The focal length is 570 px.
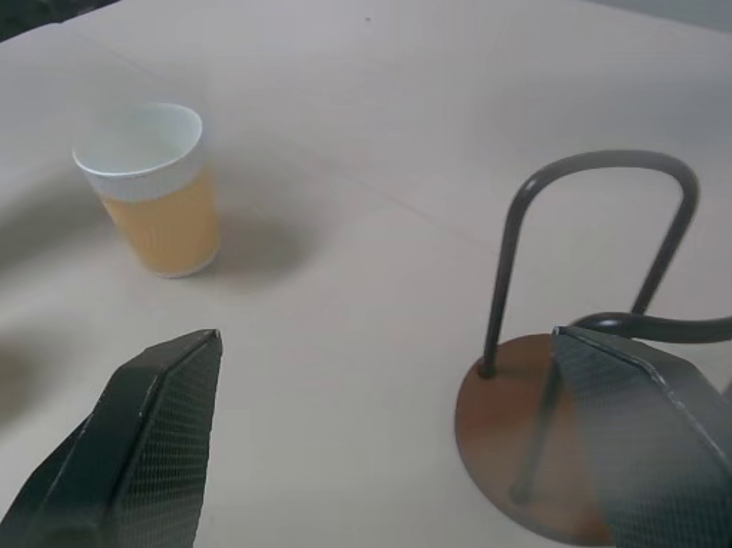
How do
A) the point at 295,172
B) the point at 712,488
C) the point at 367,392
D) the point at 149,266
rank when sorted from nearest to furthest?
the point at 712,488
the point at 367,392
the point at 149,266
the point at 295,172

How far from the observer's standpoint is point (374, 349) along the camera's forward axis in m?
0.306

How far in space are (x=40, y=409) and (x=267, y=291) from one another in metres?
0.139

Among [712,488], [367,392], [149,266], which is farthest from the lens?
[149,266]

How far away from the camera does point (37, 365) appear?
30.6 centimetres

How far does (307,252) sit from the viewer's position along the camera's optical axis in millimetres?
364

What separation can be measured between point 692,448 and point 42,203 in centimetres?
44.7

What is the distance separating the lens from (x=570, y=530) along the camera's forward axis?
23.1cm

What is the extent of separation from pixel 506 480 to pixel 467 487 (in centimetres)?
1.7

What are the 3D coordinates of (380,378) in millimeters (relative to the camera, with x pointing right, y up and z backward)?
(7, -54, -293)

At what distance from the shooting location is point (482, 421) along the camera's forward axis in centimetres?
26.7

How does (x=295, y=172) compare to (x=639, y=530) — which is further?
(x=295, y=172)

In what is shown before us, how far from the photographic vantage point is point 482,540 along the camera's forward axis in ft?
0.767

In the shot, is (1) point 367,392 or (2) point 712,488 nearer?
(2) point 712,488

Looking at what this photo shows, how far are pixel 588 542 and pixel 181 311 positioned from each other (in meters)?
0.241

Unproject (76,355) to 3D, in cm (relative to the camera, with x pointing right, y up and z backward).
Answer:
(-16.5, -4.6, -31.0)

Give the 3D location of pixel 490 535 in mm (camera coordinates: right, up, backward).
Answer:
(52, -110, -235)

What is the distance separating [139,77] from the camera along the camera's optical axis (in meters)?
0.554

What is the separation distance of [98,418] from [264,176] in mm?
369

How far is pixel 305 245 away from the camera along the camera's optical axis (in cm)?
36.9

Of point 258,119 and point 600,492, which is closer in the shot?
point 600,492

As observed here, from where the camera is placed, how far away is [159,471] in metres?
0.068

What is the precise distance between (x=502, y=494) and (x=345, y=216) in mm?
210
